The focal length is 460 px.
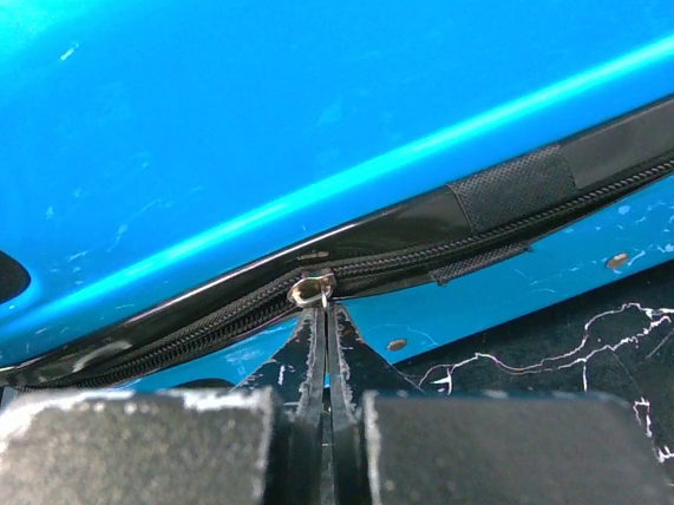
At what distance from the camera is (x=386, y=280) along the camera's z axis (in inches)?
6.21

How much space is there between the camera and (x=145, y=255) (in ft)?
0.473

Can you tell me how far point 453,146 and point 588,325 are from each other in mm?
145

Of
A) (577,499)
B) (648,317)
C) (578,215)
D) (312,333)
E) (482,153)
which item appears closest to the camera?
(577,499)

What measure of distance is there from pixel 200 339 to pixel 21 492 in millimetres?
137

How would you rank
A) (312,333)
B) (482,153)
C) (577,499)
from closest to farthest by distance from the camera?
1. (577,499)
2. (312,333)
3. (482,153)

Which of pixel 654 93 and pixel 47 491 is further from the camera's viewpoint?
pixel 654 93

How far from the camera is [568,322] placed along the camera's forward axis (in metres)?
0.229

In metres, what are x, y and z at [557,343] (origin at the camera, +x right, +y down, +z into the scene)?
(0.108, 0.045, 0.224)

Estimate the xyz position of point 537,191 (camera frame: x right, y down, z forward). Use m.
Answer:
(0.063, -0.019, 0.145)

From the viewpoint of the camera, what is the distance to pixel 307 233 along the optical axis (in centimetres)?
14.4

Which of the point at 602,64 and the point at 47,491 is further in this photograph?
the point at 602,64

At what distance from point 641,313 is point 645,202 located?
0.273 ft

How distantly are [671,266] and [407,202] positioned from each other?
0.170 metres

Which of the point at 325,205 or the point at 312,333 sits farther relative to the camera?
the point at 325,205

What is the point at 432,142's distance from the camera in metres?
0.131

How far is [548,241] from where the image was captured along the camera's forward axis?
0.542 feet

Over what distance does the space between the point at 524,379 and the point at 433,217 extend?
120 millimetres

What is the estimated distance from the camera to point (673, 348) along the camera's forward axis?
208 mm

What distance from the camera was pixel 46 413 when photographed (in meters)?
0.033

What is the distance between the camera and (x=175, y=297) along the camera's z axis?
0.504 ft

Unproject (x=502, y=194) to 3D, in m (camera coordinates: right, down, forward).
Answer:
(0.051, -0.018, 0.144)

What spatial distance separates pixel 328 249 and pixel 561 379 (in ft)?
0.462
